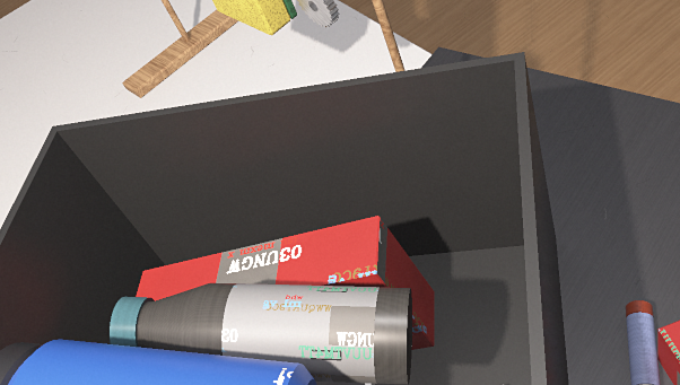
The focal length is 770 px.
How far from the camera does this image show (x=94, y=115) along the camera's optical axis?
2.640ft

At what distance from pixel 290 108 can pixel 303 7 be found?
0.123 metres

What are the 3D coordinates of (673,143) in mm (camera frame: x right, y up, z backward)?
(245, 36, -553)

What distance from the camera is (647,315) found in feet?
1.504

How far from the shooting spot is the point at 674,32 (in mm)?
1611

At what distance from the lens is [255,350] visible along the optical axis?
36.2 cm

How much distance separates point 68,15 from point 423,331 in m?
0.704

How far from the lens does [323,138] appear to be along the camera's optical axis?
0.474 m

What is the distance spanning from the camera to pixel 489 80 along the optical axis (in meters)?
0.423

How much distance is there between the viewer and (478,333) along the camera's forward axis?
50.0cm

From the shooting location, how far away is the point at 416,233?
0.536 m

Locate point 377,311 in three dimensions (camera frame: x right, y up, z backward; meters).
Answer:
(0.018, -0.055, -0.358)

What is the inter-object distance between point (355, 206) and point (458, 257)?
86 millimetres

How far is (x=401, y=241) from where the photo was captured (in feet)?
1.788

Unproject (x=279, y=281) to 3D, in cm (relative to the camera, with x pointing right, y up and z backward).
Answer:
(-3.5, -5.1, -44.4)
